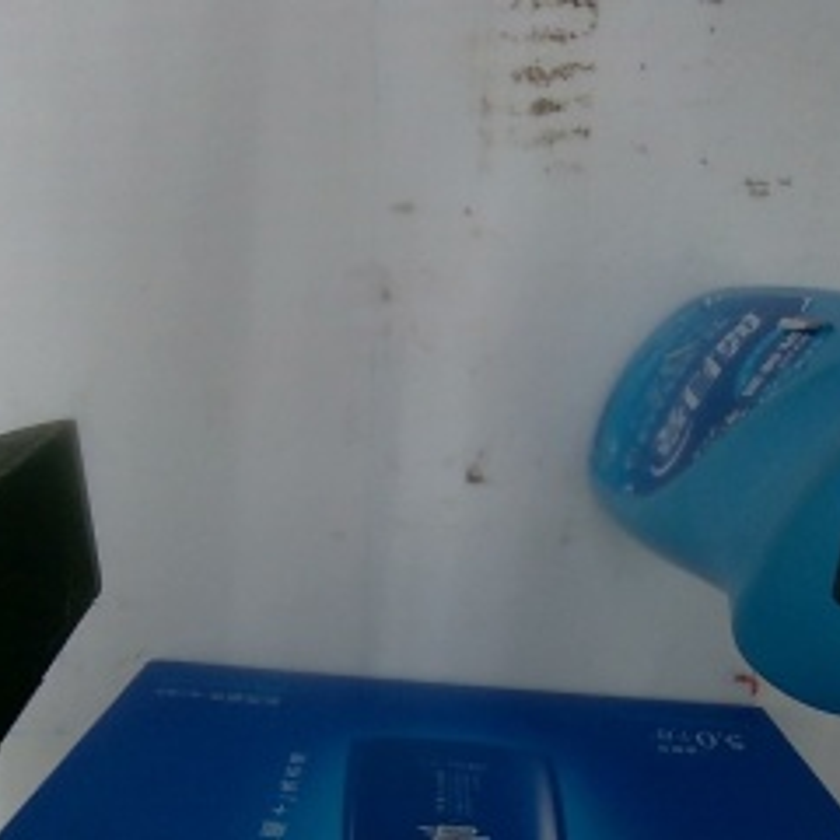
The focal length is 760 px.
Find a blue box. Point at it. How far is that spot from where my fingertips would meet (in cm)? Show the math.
Where the fingertips would meet: pixel (453, 471), depth ≈ 11.4 cm
Blue box: pixel (246, 754), depth ≈ 24.5 cm
Ahead = object depth - fingertip depth = 24.5 - 11.4 = 13.1 cm
Right of the fingertips ≈ -5.6 cm
Down from the fingertips ≈ 10.1 cm
Total distance = √(ahead² + right² + down²) = √(13.1² + (-5.6)² + 10.1²) = 17.5 cm
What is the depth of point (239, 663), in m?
0.30
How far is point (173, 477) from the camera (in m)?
0.29
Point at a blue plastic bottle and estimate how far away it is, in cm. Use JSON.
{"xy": [771, 372], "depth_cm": 17.1}
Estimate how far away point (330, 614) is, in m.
0.30
